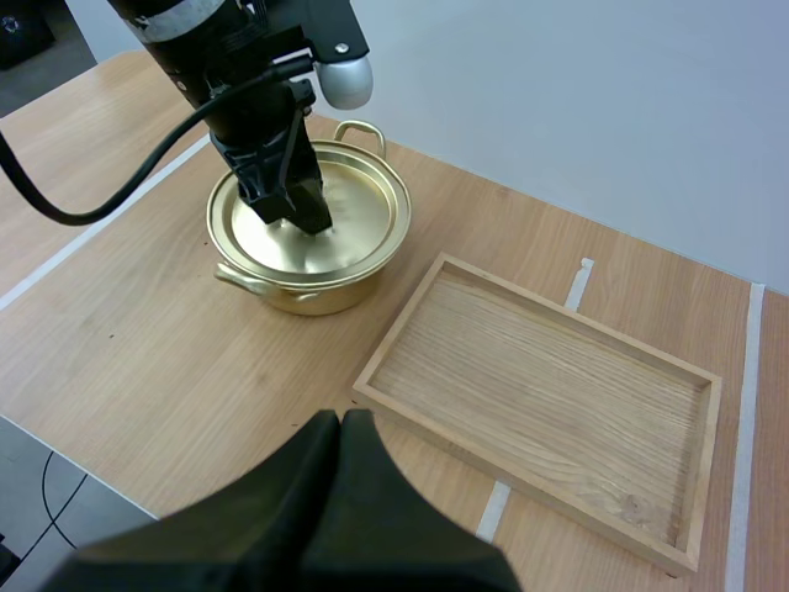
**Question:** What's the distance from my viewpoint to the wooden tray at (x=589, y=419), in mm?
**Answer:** About 377 mm from the camera.

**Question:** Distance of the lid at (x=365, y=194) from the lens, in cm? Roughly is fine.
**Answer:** Somewhere near 42 cm.

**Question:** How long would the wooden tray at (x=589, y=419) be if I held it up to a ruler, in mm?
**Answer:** 258 mm or so.

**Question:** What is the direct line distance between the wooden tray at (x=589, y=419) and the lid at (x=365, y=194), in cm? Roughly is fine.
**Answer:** Somewhere around 26 cm.

